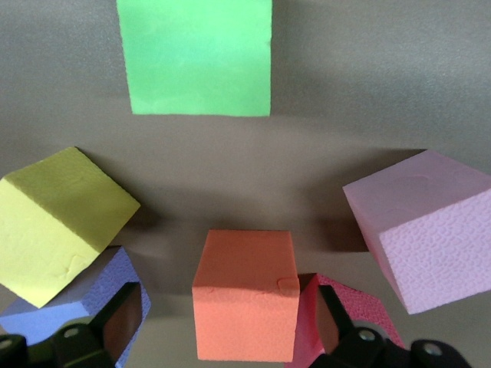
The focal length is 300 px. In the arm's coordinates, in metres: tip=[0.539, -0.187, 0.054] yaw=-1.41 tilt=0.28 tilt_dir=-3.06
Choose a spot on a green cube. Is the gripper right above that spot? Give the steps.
Green cube: at (199, 54)
Where the gripper would land: (229, 299)
Error right in the image ≈ -0.007 m
Error up in the image ≈ 0.125 m
Image right, in the arm's axes = (cos(yaw), sin(yaw)) = (cos(-1.41), sin(-1.41)) = (0.160, -0.987)
Image up, in the arm's axes = (-sin(yaw), cos(yaw)) = (0.987, 0.160)
Move = error right × image right + error up × image up = -0.007 × (0.160, -0.987) + 0.125 × (0.987, 0.160) = (0.122, 0.027) m
Target = tip + move = (0.539, -0.187) + (0.122, 0.027) = (0.661, -0.160) m
Distance to move = √(0.122² + 0.027²) = 0.125 m
Lined up (within 0.02 m)? 0.125 ≥ 0.02, so no
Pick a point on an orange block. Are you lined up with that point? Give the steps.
Orange block: at (245, 294)
Where the gripper would land: (229, 299)
Error right in the image ≈ 0.010 m
Error up in the image ≈ 0.003 m
Image right, in the arm's axes = (cos(yaw), sin(yaw)) = (cos(-1.41), sin(-1.41)) = (0.160, -0.987)
Image up, in the arm's axes = (-sin(yaw), cos(yaw)) = (0.987, 0.160)
Move = error right × image right + error up × image up = 0.010 × (0.160, -0.987) + 0.003 × (0.987, 0.160) = (0.005, -0.009) m
Target = tip + move = (0.539, -0.187) + (0.005, -0.009) = (0.544, -0.196) m
Distance to move = √(0.005² + (-0.009)²) = 0.010 m
Lined up (within 0.02 m)? 0.010 < 0.02, so yes
